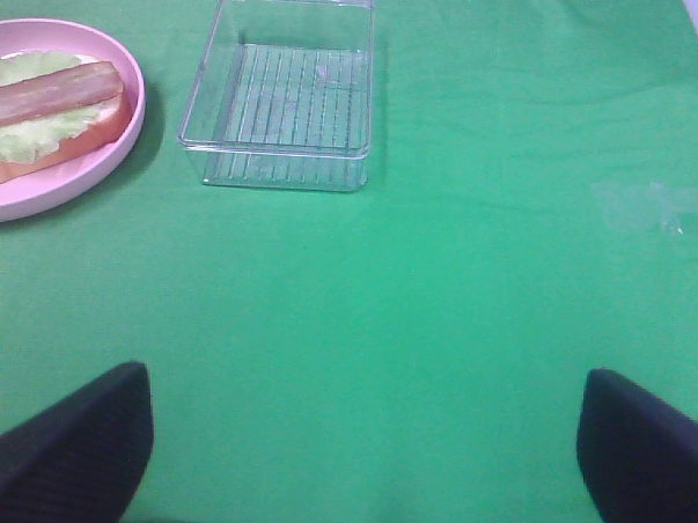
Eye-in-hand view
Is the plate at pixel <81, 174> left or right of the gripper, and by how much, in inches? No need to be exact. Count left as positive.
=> +7
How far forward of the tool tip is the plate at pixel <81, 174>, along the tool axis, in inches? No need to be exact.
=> 12
